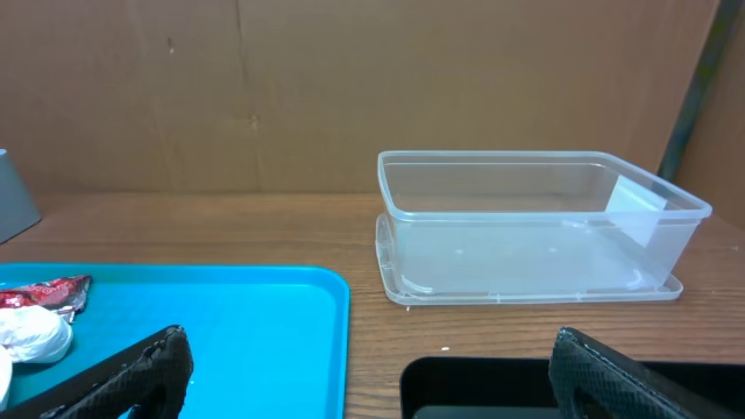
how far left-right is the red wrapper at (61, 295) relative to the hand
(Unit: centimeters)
left: 29.8 centimeters

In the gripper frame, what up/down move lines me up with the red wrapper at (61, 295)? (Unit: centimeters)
down: 15.4 centimeters

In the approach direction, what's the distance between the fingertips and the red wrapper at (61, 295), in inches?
8.6 inches

